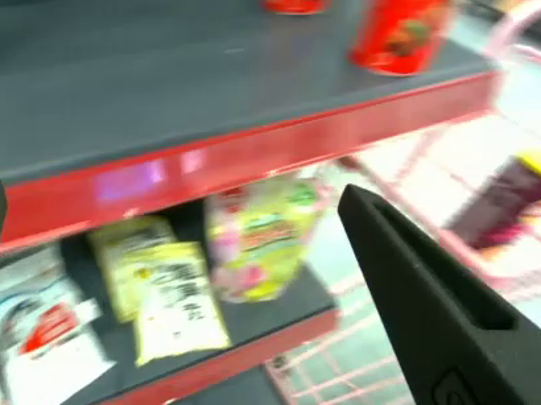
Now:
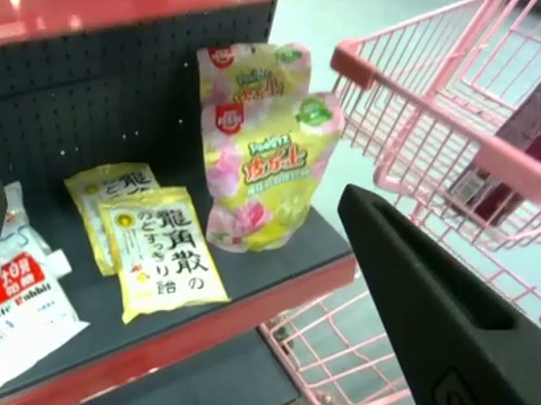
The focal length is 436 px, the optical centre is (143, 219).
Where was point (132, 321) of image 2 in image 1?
[145, 365]
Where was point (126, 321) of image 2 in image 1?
[139, 365]
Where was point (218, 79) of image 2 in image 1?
hidden
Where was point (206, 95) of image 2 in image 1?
hidden
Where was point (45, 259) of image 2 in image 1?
[78, 307]
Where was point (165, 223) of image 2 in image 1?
[177, 277]
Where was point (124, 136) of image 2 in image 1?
hidden
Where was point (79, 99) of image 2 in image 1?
hidden
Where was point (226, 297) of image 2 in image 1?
[228, 343]
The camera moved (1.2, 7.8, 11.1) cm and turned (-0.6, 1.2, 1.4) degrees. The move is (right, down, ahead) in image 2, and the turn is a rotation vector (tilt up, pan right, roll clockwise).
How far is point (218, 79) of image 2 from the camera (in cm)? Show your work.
Match in image 1: hidden, so can't triangulate
Depth by eye ~ 59.6 cm
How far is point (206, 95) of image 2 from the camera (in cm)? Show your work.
Match in image 1: hidden, so can't triangulate
Depth by eye ~ 60.4 cm
